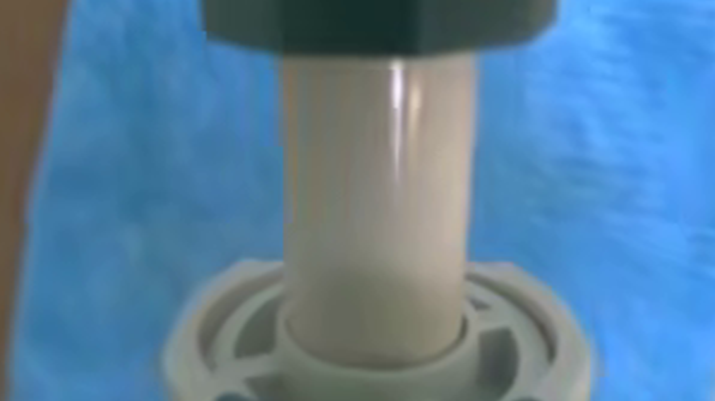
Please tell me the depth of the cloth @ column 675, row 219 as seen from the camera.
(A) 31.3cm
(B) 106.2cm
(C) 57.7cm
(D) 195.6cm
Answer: A
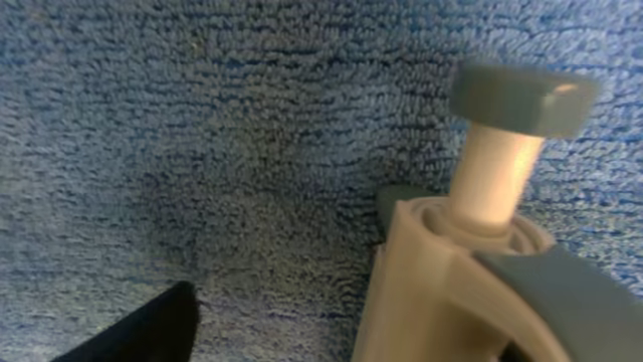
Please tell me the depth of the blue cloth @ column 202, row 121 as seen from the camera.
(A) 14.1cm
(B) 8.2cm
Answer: B
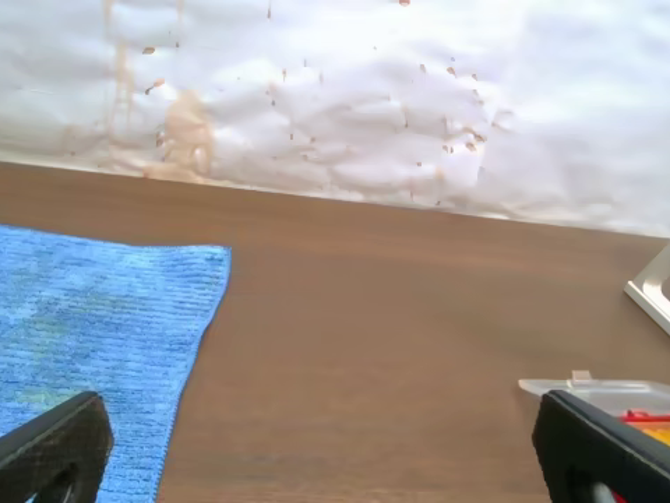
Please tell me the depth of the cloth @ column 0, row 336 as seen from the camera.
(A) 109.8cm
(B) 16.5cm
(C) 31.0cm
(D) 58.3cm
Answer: C
